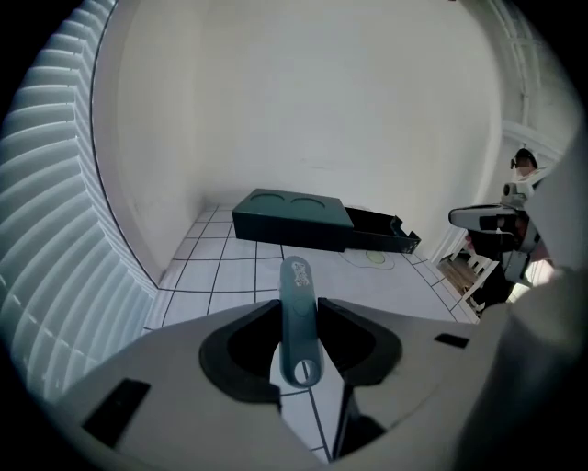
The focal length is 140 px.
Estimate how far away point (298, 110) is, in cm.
30.8
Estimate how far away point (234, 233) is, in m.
0.31
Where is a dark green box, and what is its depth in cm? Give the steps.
Location: (299, 220)
Endpoints: (232, 211), (353, 226)
Apparent size = sqrt((353 - 232)^2 + (226 - 211)^2) = 122 px
True size: about 23.4 cm
Distance = focal length * true size / apparent size = 140 * 23.4 / 122 = 26.9 cm
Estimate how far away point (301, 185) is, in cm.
43.7
